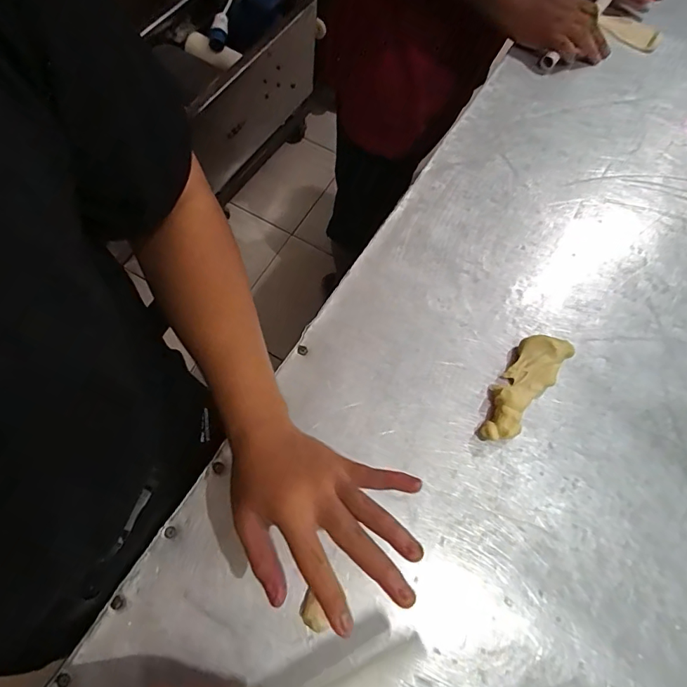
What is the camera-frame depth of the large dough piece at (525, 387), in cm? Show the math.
Edge pixels: (553, 336), (486, 440)
Real size across the view ≈ 12.5 cm
Apparent size = √((553 - 486)² + (440 - 336)²) = 124 px
Focal length ≈ 460 px
Depth = focal length · real size / apparent size = 460 · 12.5 / 124 = 46.4 cm
